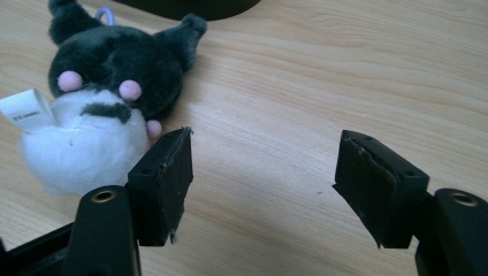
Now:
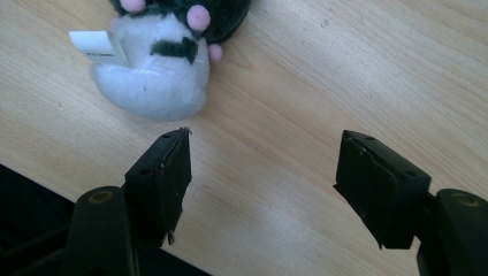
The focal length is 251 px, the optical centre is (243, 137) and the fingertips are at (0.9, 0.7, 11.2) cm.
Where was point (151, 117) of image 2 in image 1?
[79, 182]
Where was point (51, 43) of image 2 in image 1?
out of view
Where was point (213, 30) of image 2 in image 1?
[147, 103]
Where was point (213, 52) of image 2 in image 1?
[151, 125]
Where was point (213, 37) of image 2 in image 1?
[149, 111]
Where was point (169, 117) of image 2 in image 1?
[101, 181]
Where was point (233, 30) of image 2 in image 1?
[168, 107]
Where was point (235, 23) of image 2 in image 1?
[168, 99]
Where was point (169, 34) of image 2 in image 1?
[100, 99]
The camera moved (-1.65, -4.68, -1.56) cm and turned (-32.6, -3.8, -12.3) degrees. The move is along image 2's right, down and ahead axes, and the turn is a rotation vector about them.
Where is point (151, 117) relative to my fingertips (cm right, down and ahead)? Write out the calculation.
Same point in image 1: (79, 182)
Lens distortion: small
With the camera's turn undone = (79, 182) rotated by (32.6, 3.8, 12.3) degrees = (96, -3)
Parallax in y = -3 - 117 = -120 px
Pixels from centre = -3 - 137 = -140 px
Depth = (focal length × move down - pixels from centre × move ahead) / parallax = (251 × (-4.68) - (-140) × (-1.56)) / (-120) = (-1174.68 - 218.4) / (-120) = -1393.08 / (-120) = 11.6 cm
Right of the camera = (x - centre x) × depth / focal length = (151 - 243) × 11.6 / 251 = -4.3 cm
Down from the camera = (y - centre y) × depth / focal length = (117 - 137) × 11.6 / 251 = -0.9 cm
From the fingertips = (right, down, depth) - fingertips = (-4.3, -0.9, 11.6) - (0.9, 0.7, 11.2) = (-5.2, -1.6, 0.4) cm
Is that point where the fingertips would close? no
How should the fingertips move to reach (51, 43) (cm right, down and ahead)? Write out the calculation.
Same point in image 1: out of view, so can't triangulate
Depth ≈ 14.7 cm
Right of the camera ≈ -11.4 cm
Down from the camera ≈ -5.6 cm
From the fingertips = (right, down, depth) - fingertips = (-11.4, -5.6, 14.7) - (0.9, 0.7, 11.2) = (-12.3, -6.3, 3.5) cm
Is that point where the fingertips would close? no
